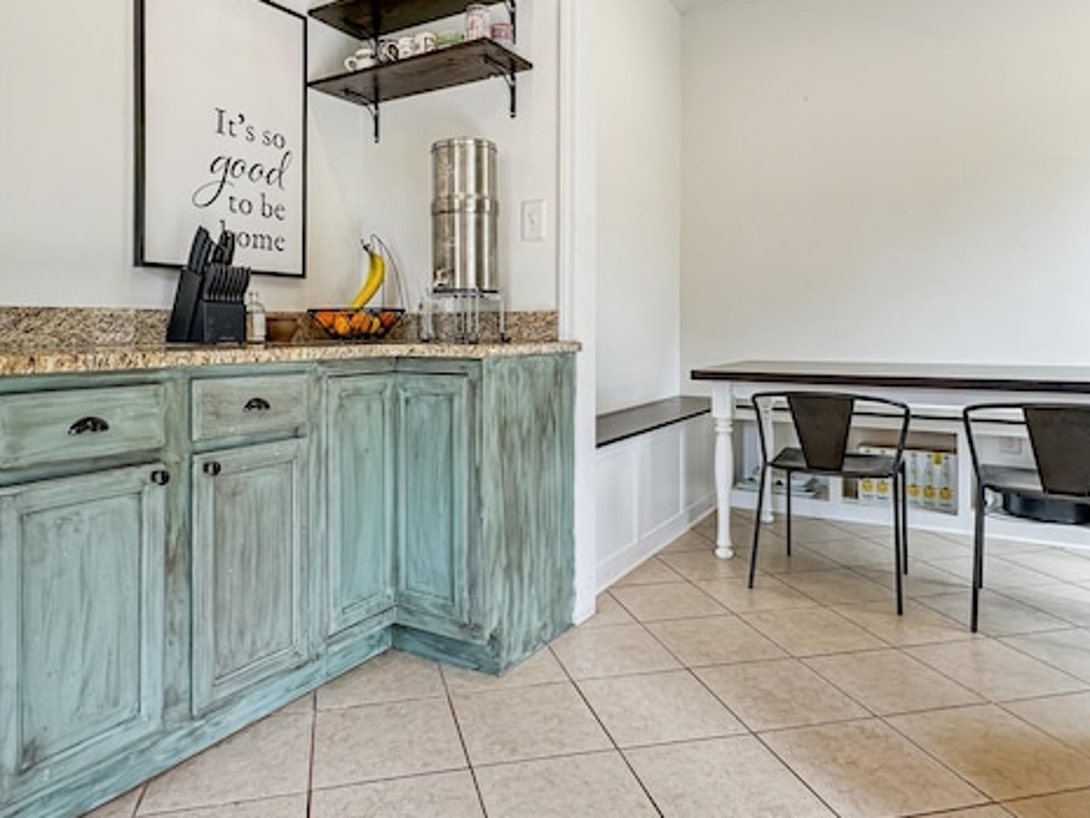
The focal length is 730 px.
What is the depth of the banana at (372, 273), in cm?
257.6
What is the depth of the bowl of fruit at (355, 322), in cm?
238.7
